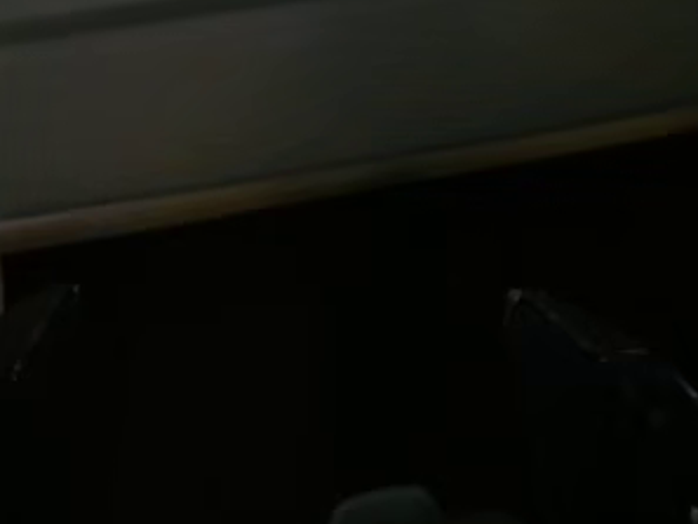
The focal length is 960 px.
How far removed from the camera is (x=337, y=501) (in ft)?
1.42

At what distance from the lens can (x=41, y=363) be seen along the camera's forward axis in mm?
88

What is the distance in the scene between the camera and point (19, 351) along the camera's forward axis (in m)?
0.09

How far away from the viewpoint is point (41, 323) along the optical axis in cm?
9.3

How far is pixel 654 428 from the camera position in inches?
3.28
